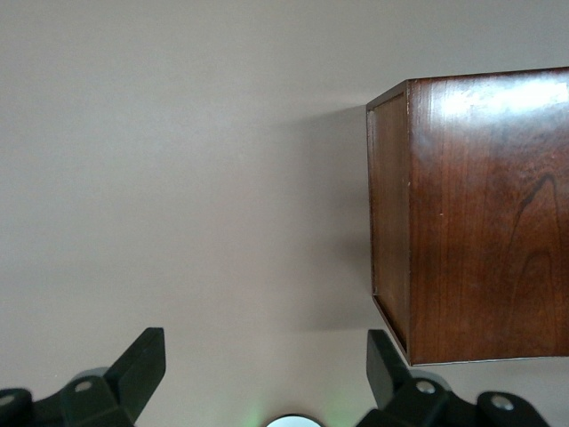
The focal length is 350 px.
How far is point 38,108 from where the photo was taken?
58.4 cm

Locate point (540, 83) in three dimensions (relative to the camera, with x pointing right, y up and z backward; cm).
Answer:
(27.2, 14.4, -36.6)

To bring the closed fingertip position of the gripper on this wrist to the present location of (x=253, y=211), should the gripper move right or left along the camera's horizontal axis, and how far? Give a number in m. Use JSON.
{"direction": "left", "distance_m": 0.049}

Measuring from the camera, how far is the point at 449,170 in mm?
384

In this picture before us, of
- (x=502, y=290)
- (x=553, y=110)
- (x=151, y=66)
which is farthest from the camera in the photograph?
(x=151, y=66)

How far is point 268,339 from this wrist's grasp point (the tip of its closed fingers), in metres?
0.52

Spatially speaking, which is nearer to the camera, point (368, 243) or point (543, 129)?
point (543, 129)

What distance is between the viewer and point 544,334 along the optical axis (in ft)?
1.37

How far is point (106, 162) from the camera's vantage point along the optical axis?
599 millimetres

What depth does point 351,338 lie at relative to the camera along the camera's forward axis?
0.65 meters

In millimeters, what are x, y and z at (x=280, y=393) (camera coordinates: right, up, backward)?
(-13, -348, -676)

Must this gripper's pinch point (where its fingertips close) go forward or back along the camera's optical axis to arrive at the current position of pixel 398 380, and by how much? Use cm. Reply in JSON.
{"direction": "back", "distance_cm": 5.0}

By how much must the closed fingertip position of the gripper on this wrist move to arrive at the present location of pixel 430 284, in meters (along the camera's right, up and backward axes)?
(0.181, -0.017, -0.244)

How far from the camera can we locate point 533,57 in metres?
0.56

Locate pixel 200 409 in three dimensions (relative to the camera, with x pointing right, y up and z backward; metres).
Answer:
(-0.174, -0.386, -0.686)

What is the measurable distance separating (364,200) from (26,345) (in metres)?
0.70

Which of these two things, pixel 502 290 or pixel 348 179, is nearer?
pixel 502 290

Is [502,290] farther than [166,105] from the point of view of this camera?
No

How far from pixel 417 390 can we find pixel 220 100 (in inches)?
21.85

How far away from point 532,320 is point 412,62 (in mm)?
416

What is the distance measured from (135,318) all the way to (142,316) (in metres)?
0.01

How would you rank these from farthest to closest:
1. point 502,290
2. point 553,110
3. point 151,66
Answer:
point 151,66
point 502,290
point 553,110

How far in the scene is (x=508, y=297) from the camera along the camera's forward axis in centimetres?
41.1

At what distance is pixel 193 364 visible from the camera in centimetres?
66.7

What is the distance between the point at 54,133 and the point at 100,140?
80 mm

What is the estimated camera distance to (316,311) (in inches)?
25.32

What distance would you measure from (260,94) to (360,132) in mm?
179
